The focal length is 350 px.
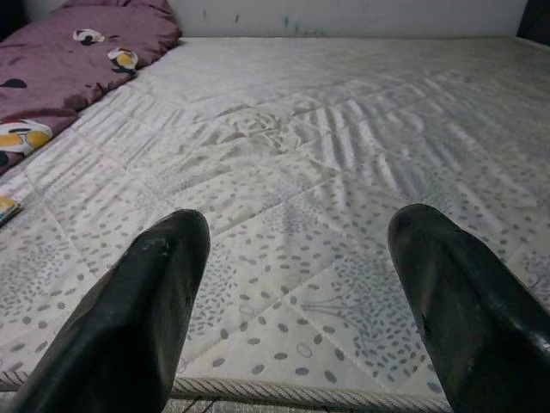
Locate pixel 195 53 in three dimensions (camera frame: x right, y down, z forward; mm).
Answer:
(-241, -459, 1034)

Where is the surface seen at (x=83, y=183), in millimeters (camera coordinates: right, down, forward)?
(-238, -30, 430)

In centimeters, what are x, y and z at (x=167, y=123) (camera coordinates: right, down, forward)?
(-18.6, -14.4, 59.3)

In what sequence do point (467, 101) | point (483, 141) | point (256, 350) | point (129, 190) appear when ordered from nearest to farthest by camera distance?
point (256, 350) → point (129, 190) → point (483, 141) → point (467, 101)

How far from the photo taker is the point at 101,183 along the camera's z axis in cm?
42.9

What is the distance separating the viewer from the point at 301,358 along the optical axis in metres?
0.234

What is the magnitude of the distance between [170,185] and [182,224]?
13.89 inches

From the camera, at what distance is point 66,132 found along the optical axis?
0.566 meters

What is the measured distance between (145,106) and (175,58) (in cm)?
39.0

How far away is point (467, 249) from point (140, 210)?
0.362 meters

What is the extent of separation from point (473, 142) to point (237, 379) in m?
0.486

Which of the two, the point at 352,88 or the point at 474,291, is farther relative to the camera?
the point at 352,88

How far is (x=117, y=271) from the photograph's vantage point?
0.065 metres

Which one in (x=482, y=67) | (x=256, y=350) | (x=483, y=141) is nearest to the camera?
(x=256, y=350)

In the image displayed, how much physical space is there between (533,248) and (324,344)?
228 mm

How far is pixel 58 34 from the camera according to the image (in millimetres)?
1020

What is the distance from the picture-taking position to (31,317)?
0.269 metres

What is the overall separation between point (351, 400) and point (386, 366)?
0.111ft

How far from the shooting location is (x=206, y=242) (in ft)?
0.338

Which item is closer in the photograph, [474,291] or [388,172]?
[474,291]

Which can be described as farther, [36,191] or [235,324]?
[36,191]

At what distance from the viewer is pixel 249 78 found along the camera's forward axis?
31.95 inches

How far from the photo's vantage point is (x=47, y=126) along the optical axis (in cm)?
54.9
